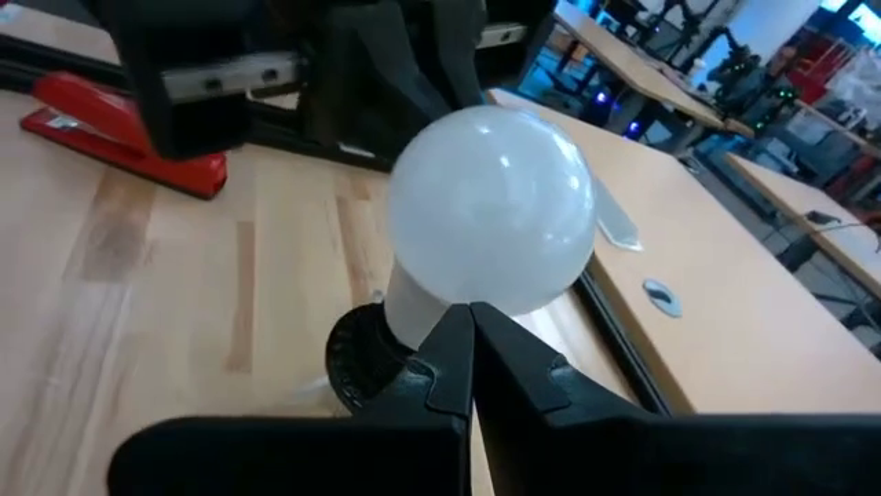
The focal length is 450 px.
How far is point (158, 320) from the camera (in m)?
0.349
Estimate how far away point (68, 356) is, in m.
0.304
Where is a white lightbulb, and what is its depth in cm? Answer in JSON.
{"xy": [490, 190], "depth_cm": 11.6}
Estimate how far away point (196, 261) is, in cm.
40.2
